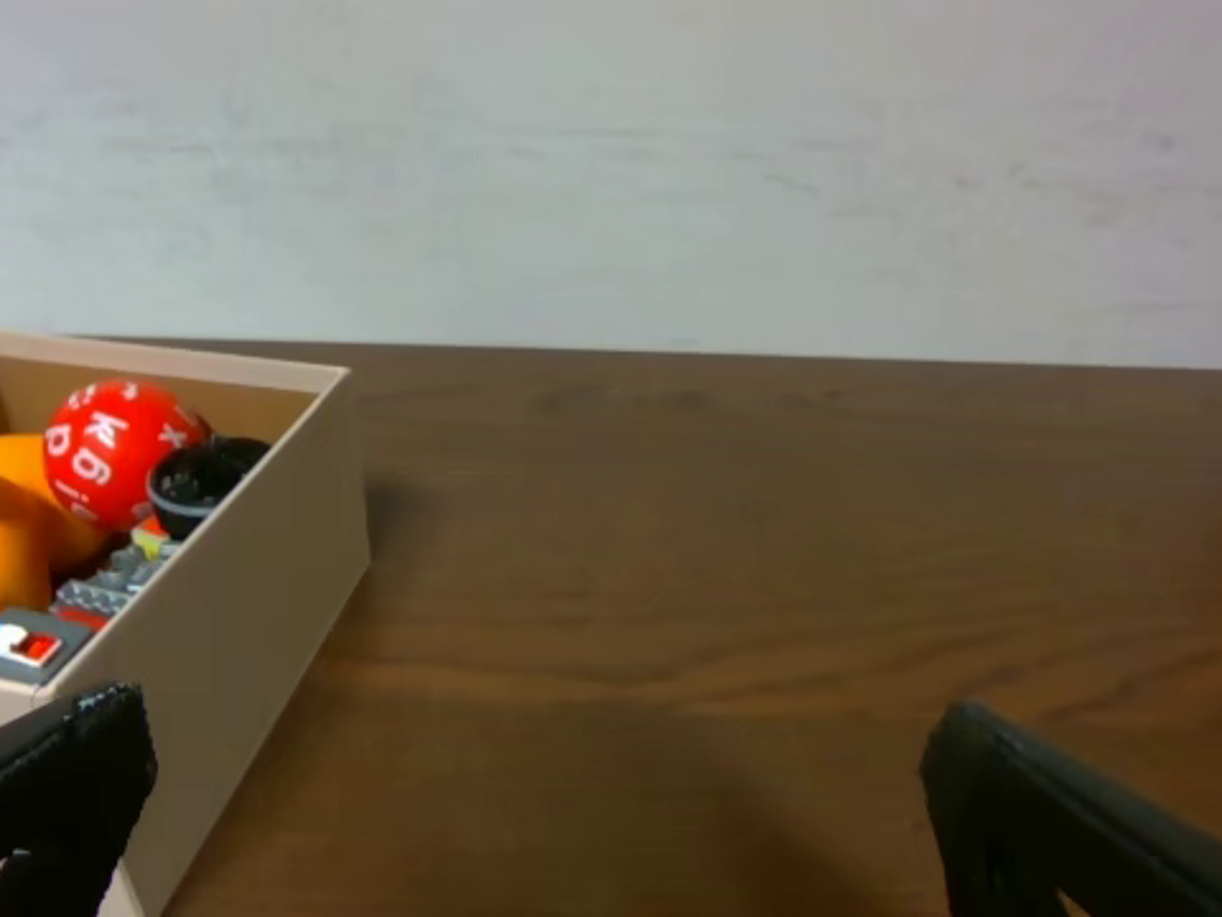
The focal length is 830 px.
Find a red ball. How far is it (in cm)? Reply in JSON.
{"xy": [120, 424], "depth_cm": 31.9}
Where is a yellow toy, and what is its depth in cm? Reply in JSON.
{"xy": [3, 536], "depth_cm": 29.6}
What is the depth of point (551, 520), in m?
0.429
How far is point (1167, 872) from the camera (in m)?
0.060
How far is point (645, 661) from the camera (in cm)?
34.3
